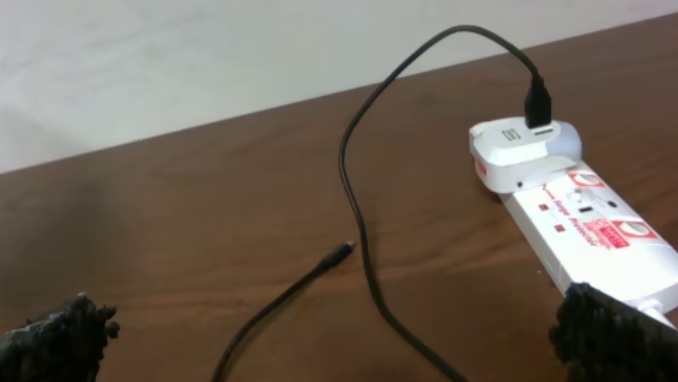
Where in the image can you see a socket? 598,234
In this picture, how far from the camera is pixel 598,367? About 8.7 centimetres.
